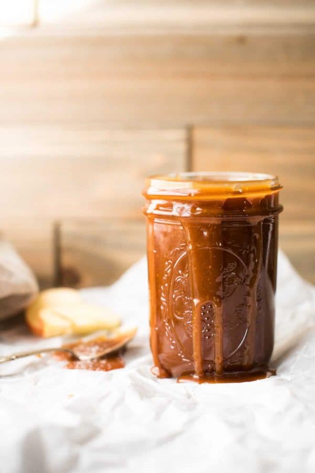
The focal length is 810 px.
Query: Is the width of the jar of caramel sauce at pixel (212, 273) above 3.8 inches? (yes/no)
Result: no
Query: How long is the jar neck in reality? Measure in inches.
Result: 3.2
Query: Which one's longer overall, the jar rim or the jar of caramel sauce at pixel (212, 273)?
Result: jar of caramel sauce
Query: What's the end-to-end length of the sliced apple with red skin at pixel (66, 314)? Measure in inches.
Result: 2.8
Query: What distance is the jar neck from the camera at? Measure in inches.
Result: 18.6
